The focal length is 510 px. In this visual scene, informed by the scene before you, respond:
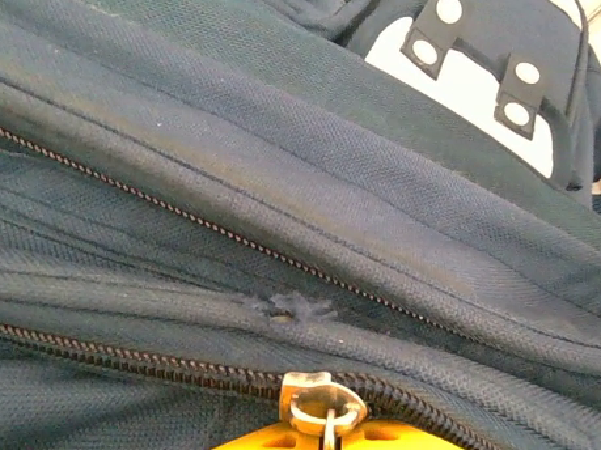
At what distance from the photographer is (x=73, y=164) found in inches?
3.79

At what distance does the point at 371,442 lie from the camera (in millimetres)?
76

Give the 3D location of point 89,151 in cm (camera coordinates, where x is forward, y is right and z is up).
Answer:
(9.4, -3.8, 1.3)

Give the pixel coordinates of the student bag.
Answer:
(301, 173)

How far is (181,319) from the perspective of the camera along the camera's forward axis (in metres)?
0.09

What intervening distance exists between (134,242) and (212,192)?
1.7cm

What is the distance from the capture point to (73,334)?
0.09 meters

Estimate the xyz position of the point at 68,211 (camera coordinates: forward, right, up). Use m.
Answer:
(0.095, -0.042, 0.002)

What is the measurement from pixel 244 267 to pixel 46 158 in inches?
1.65

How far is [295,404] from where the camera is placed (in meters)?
0.08

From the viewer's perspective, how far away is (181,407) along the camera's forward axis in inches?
3.82

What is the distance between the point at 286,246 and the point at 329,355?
0.070ft

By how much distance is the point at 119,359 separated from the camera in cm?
9.0

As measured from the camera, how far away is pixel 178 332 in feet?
0.29
